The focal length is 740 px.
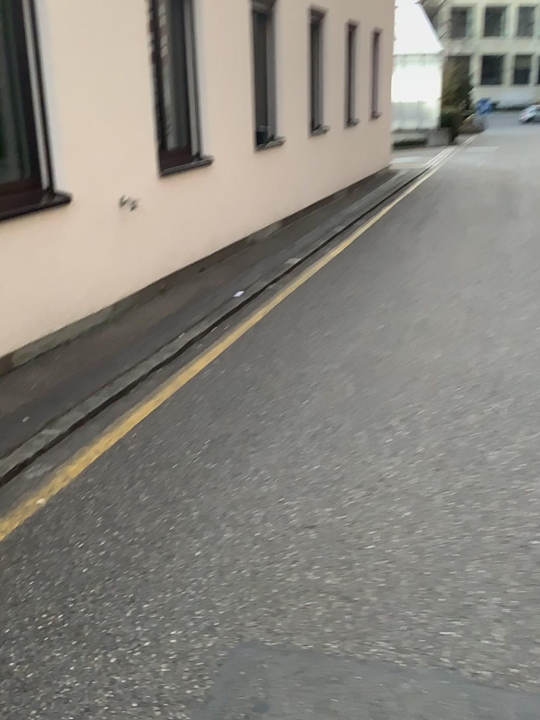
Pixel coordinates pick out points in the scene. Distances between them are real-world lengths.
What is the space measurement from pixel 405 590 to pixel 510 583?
0.36 meters

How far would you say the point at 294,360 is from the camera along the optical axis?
4830mm

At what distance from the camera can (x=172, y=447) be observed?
3.70m

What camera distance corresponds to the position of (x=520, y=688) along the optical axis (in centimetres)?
210

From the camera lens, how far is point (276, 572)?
2.66 meters

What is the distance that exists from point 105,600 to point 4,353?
7.80 feet

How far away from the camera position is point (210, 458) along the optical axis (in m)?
3.58

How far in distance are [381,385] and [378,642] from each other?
87.5 inches

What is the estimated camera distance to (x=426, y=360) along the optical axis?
4.71m

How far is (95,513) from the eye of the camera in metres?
3.11

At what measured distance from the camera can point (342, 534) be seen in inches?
113

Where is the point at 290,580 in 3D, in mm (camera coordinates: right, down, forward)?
(73, 761, 2617)

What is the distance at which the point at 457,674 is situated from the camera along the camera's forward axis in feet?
7.05

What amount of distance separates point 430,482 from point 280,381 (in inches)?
57.5

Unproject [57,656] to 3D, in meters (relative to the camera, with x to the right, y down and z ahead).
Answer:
(-0.64, 0.89, 2.30)

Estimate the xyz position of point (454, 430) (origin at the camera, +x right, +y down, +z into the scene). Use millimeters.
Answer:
(929, 353, 3735)

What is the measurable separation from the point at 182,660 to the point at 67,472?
56.6 inches
